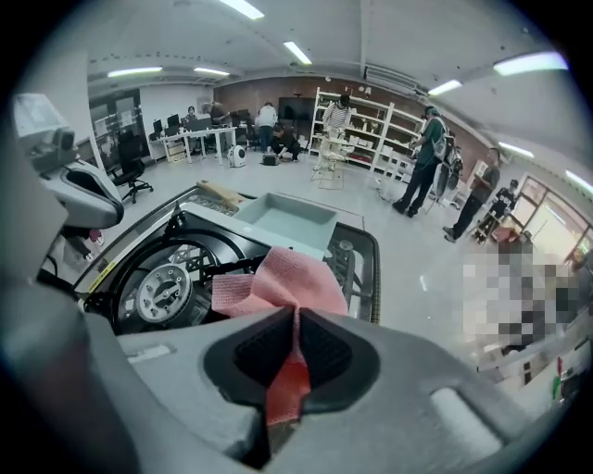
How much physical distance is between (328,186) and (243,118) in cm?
359.4

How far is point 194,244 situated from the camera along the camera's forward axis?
145mm

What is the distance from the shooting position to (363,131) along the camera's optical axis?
305.5 cm

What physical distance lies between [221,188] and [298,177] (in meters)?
2.338

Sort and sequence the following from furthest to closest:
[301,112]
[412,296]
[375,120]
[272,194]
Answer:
[301,112]
[375,120]
[412,296]
[272,194]

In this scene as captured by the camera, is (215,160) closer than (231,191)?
No

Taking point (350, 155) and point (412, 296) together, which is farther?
point (350, 155)

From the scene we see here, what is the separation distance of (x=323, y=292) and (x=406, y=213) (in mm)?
2522

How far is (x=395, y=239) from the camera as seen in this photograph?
141.6cm

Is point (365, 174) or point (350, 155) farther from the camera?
point (350, 155)

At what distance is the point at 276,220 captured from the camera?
1.091 feet

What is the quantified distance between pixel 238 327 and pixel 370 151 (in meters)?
4.642

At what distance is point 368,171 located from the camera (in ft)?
11.156

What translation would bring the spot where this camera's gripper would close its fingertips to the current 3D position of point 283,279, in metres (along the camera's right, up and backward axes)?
(-0.007, 0.017, -0.016)

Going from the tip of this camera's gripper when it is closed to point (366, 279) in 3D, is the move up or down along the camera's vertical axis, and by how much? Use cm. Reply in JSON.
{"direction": "down", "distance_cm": 2.5}

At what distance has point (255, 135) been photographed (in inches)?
139.98

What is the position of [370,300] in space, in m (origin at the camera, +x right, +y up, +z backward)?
(0.125, -0.107, -0.216)

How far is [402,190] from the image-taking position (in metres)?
2.736

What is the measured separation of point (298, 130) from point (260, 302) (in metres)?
4.832

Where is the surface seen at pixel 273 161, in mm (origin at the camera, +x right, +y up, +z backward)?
(-531, 1678, -2771)

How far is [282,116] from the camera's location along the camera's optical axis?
11.273 feet

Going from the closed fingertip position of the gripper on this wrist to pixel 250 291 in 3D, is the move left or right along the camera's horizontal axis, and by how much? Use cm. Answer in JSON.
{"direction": "left", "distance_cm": 3.5}

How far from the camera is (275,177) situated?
2.336 metres

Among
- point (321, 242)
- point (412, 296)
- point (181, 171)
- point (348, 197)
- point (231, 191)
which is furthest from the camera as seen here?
point (181, 171)

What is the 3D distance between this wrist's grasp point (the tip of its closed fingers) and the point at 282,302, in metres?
0.009

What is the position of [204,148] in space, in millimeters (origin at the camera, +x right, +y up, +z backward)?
(-2533, 2440, -2953)

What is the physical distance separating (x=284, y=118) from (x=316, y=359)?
199.86 inches
